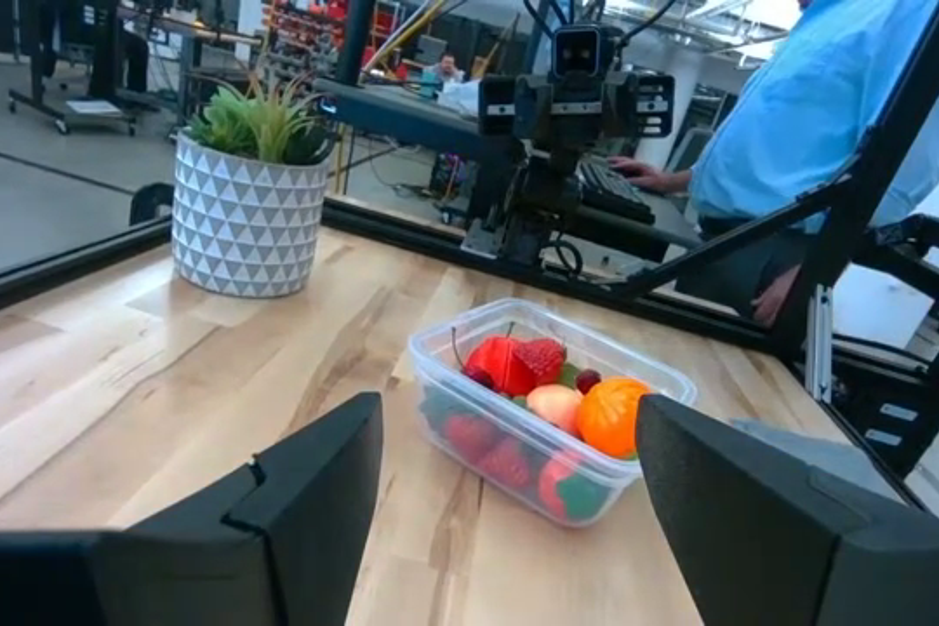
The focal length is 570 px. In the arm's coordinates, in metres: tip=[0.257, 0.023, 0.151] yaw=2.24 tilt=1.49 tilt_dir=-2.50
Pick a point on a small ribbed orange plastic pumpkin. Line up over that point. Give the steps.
Small ribbed orange plastic pumpkin: pixel (612, 400)
Going straight down, the gripper lands: below the image
Error right in the image: about 0.113 m
Error up in the image: about 0.203 m
Image right, in the arm's axes = (cos(yaw), sin(yaw)) = (cos(2.24), sin(2.24)) = (-0.620, 0.784)
Image up, in the arm's axes = (-sin(yaw), cos(yaw)) = (-0.784, -0.620)
Move = error right * image right + error up * image up = 0.113 * (-0.620, 0.784) + 0.203 * (-0.784, -0.620) = (-0.229, -0.037) m
New position = tip + move = (0.257, 0.023) + (-0.229, -0.037) = (0.028, -0.014) m
Distance to move = sqrt((-0.229)^2 + (-0.037)^2) = 0.232 m
Lined up to begin with (within 0.02 m)? 0.232 >= 0.02, so no
